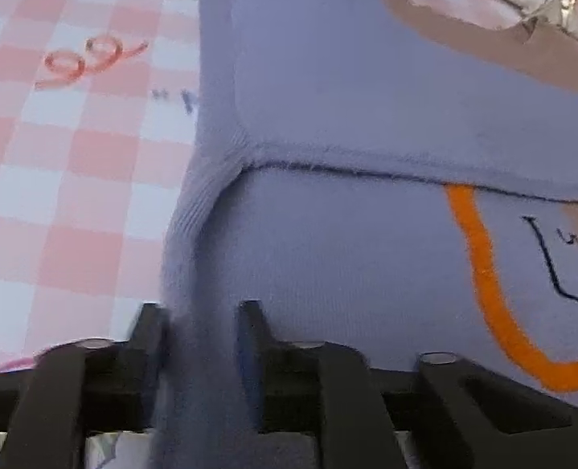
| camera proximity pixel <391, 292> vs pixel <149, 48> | pixel <391, 292> |
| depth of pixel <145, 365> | 102 mm |
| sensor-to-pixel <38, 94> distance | 240 mm |
